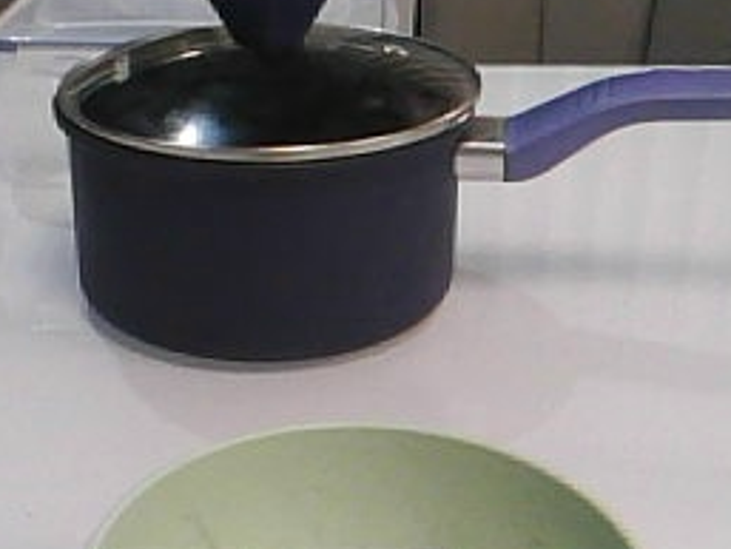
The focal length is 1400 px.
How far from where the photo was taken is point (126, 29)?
2.271ft

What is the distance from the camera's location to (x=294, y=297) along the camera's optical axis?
528mm

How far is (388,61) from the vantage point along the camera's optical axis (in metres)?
0.594

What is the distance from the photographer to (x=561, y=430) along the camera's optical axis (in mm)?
506

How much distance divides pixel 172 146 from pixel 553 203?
0.257 m

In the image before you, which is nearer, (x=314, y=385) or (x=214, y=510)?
(x=214, y=510)

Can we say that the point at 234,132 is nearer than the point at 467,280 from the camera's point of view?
Yes

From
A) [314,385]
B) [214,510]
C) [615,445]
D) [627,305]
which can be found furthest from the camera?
[627,305]

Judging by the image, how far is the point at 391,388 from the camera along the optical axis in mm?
530

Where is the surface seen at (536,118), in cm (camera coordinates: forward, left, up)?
(57.2, -6.8, 6.3)

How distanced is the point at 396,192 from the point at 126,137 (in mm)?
103

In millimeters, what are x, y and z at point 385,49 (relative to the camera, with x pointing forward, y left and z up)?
(606, -8, 97)

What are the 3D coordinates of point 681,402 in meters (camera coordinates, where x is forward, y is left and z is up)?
(0.528, -0.115, -0.047)

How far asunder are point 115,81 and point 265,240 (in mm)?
107

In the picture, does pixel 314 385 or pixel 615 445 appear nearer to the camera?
pixel 615 445

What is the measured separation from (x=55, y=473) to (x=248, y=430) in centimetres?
7.1

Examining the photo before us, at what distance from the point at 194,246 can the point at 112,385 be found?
2.45 inches

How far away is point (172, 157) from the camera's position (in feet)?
1.652

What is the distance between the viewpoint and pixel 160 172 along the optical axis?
509mm

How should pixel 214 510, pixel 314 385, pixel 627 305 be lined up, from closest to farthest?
pixel 214 510, pixel 314 385, pixel 627 305

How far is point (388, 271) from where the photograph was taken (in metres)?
0.544

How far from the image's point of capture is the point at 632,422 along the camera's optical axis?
1.679ft
